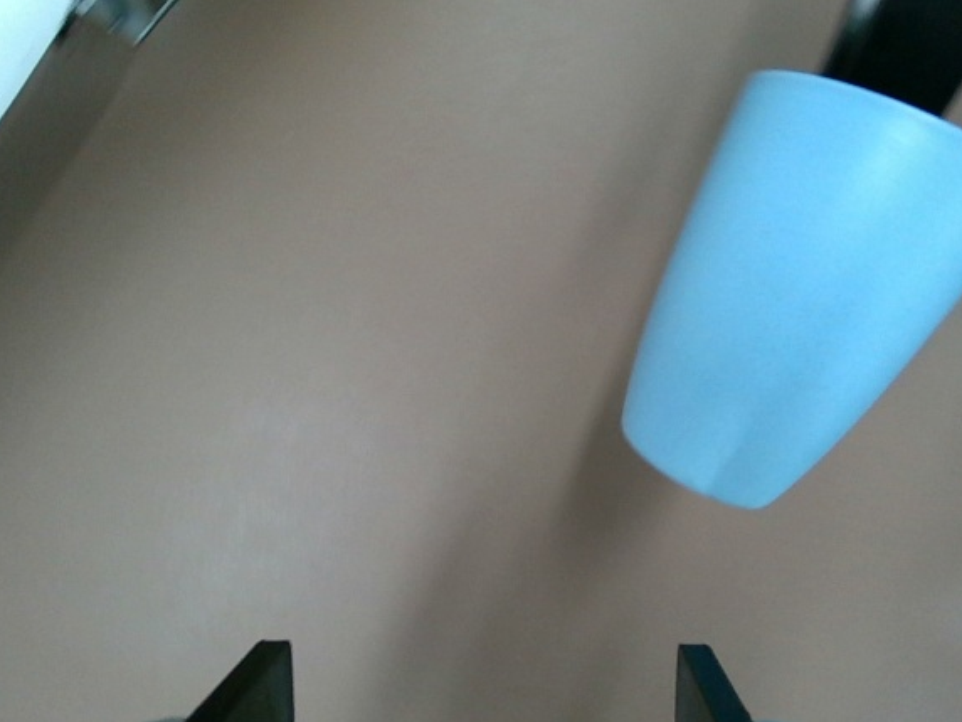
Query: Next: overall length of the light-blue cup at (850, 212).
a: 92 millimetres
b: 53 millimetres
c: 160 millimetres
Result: c
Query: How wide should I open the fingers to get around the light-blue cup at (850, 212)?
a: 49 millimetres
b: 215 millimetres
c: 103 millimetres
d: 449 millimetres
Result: c
